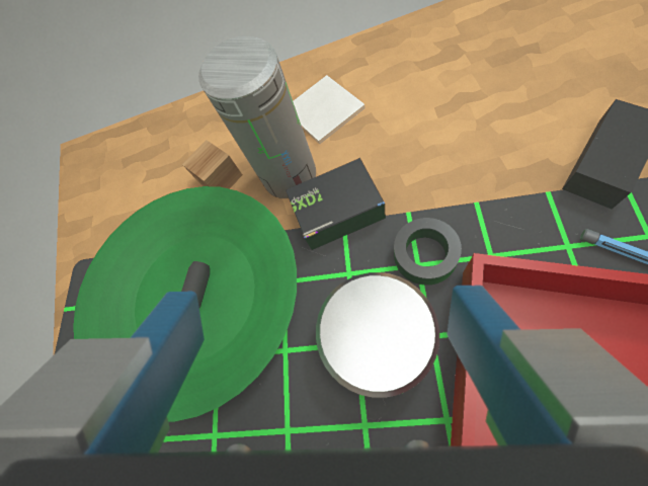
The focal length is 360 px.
Tell me how far it is between the plug located at 196,279 and the tile located at 326,108. (in cm) ~21.0 cm
Work out how far the point at 26,92 is from the camera's viewpoint. (in cm) ~154.0 cm
If I'm looking through this camera, how far away is the box located at 336,204 (cm)? ~29.4 cm
From this vantage point, how far off is the tile located at 326,108 (cm)? ~36.5 cm
Please report the distance between the lens and the plug located at 196,279. (in cm) ~29.8 cm
